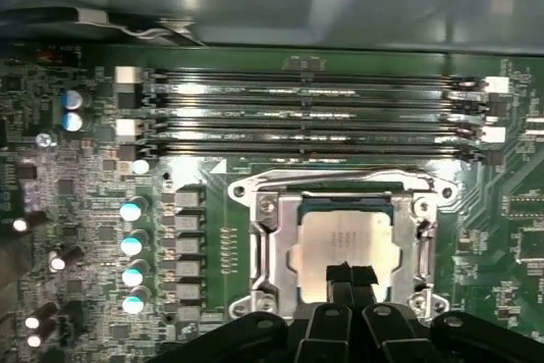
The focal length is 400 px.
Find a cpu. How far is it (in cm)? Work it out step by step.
Pixel: (340, 236)
Edges: (290, 258), (400, 251)
Apparent size = sqrt((400 - 290)^2 + (258 - 251)^2) = 110 px
True size: about 5.0 cm
Depth = focal length * true size / apparent size = 400 * 5.0 / 110 = 18.2 cm
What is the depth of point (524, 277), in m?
0.20
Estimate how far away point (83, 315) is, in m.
0.18
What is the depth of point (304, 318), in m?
0.11
